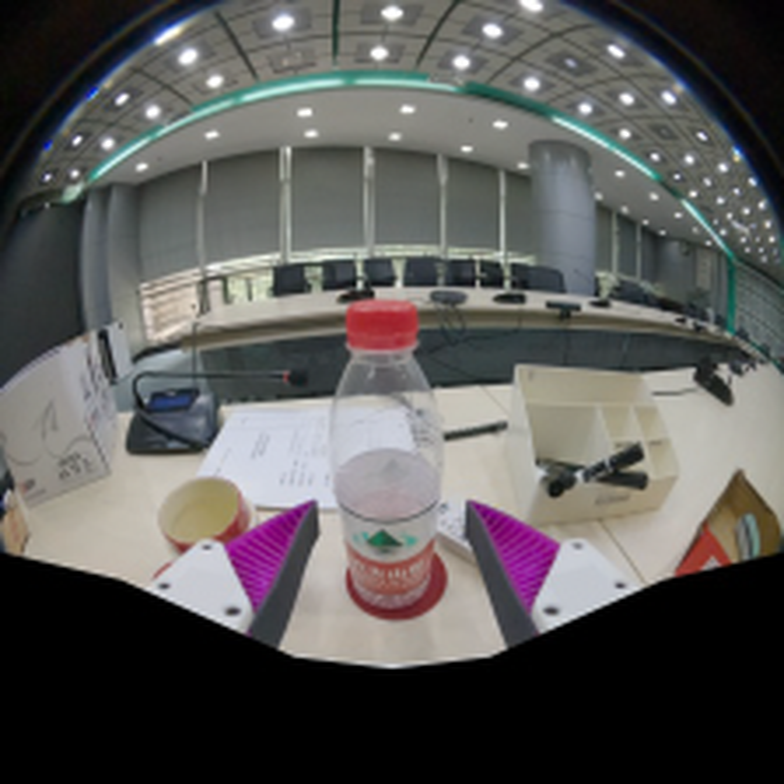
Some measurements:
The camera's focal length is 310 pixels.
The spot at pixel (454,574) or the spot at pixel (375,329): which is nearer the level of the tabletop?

The spot at pixel (454,574)

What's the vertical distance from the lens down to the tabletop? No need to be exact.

250 millimeters

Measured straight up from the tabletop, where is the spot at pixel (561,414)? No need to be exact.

84 millimeters

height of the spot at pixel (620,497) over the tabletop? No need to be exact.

33 millimeters

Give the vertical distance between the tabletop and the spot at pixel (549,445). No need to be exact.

39 millimeters

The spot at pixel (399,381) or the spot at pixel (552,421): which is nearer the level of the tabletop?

The spot at pixel (552,421)

